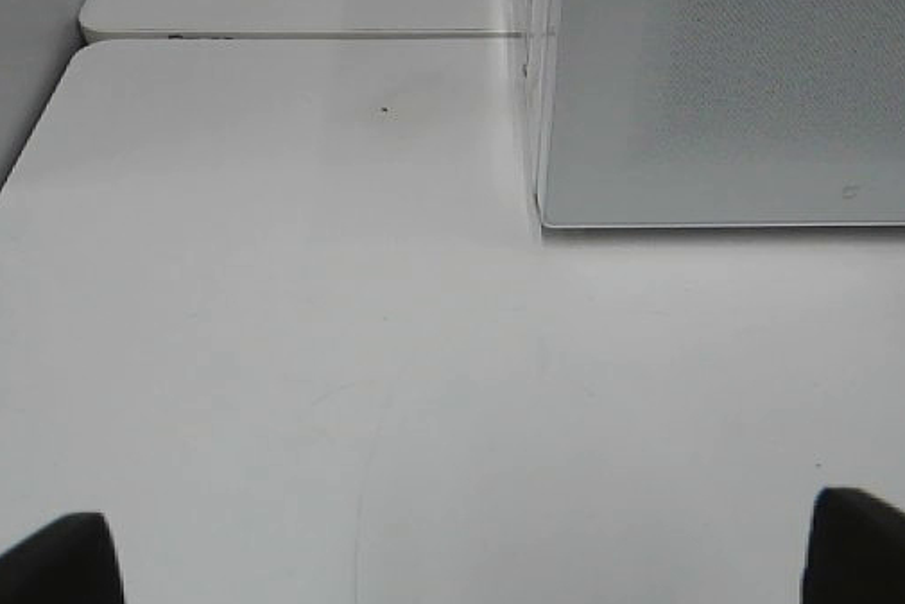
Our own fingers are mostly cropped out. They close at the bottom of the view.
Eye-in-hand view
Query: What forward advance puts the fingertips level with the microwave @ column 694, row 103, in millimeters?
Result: Counting only the direction the gripper points, the microwave @ column 694, row 103 is ahead of the jaw tips by 381 mm.
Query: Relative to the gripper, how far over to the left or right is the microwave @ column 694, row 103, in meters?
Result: The TCP must translate sideways to align with the microwave @ column 694, row 103, by 0.125 m right.
